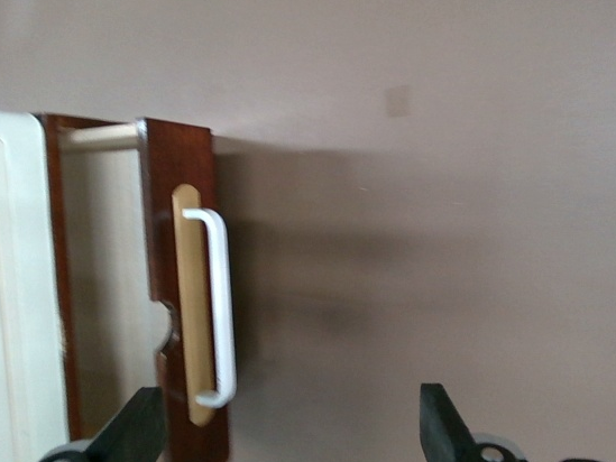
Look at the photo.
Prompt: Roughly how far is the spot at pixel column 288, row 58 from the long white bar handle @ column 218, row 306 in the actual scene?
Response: 26.9 cm

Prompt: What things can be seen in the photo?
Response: Dark wood frame, white handle, white panel, plain wall, gripper fingers

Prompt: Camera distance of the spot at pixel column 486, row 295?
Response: 40.2 cm

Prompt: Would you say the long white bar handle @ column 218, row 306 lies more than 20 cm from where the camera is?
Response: Yes

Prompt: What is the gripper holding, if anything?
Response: Nothing

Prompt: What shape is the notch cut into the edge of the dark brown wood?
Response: Rounded, like a half circle

